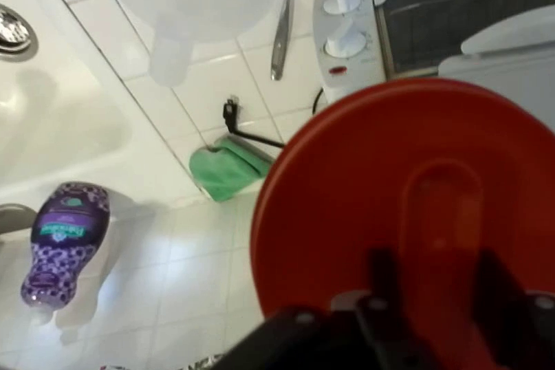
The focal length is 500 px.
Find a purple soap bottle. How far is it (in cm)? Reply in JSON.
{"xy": [67, 245], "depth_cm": 74.0}
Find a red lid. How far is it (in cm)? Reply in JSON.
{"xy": [342, 183], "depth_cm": 15.3}
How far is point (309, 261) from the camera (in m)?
0.16
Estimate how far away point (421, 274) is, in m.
0.16
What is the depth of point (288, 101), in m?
0.71
